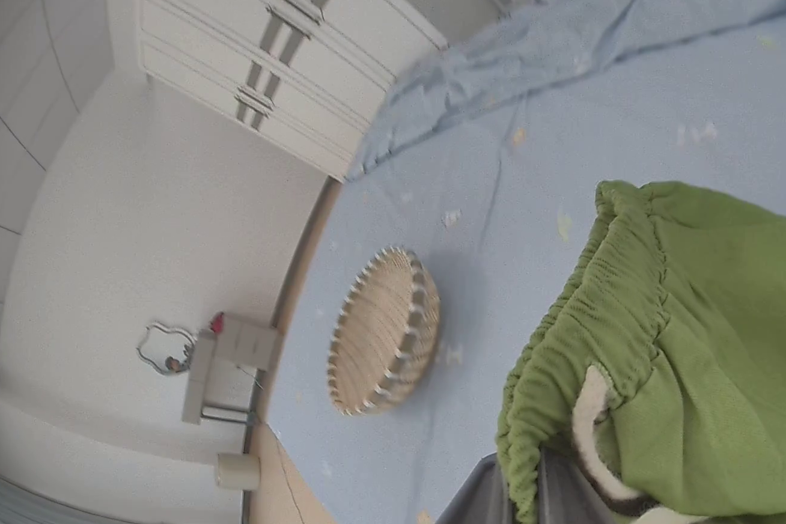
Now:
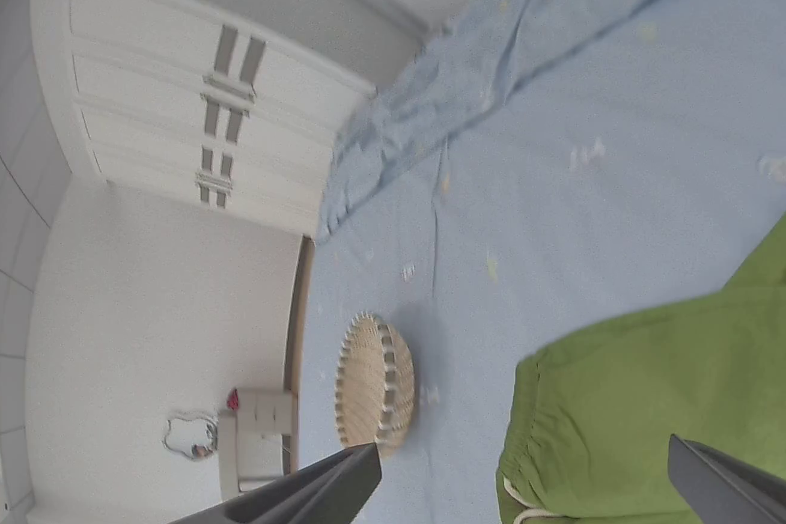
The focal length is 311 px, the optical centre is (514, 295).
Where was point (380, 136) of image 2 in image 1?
[448, 81]
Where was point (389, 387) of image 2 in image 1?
[410, 331]
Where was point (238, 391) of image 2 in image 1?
[224, 315]
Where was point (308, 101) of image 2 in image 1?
[376, 37]
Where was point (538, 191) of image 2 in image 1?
[631, 159]
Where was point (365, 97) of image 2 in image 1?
[434, 48]
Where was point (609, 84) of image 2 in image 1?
[721, 77]
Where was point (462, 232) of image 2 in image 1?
[529, 186]
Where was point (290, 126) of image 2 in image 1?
[350, 58]
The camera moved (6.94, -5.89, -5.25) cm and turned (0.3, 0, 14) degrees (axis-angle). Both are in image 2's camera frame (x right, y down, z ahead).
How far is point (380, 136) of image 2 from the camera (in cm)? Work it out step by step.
Same point in image 1: (448, 81)
Lens distortion: too large to triangulate
Estimated depth ≈ 73.8 cm
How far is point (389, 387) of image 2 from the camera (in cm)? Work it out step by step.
Same point in image 1: (410, 331)
Lens distortion: too large to triangulate
Estimated depth ≈ 42.2 cm
